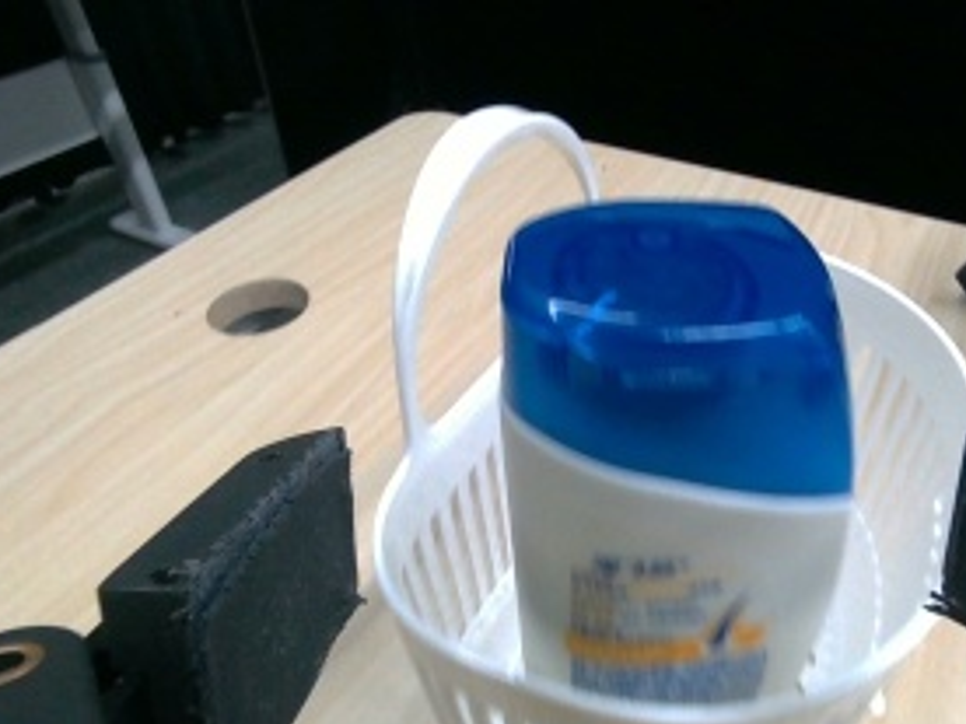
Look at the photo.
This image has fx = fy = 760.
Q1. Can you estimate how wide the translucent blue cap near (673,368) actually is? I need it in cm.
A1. Just about 4.2 cm.

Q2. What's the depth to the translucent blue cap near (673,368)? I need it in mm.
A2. 89 mm or so.

